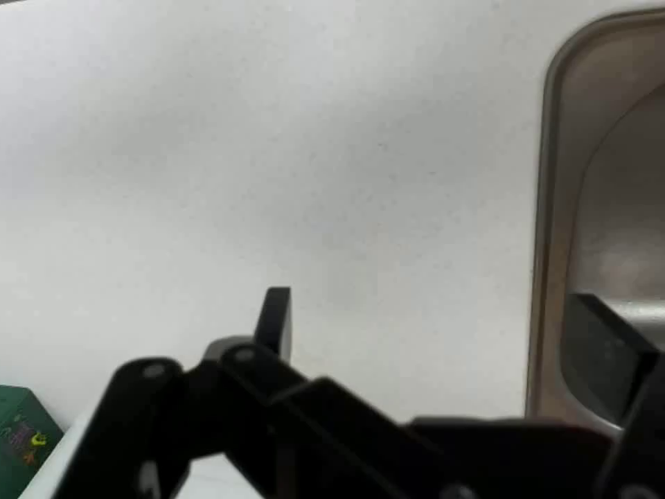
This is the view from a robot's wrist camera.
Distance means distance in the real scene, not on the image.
| point (454, 186) ↔ point (388, 173) distance | 5 cm |
| less depth (point (6, 181) vs point (454, 186)) | Point (454, 186) |
| camera proximity point (373, 301) vs point (388, 173) | Point (388, 173) |
| point (373, 301)–point (466, 125) distance | 17 cm |
| sensor-to-point (466, 125) distance | 34 cm |
| depth of point (409, 183) | 37 cm |
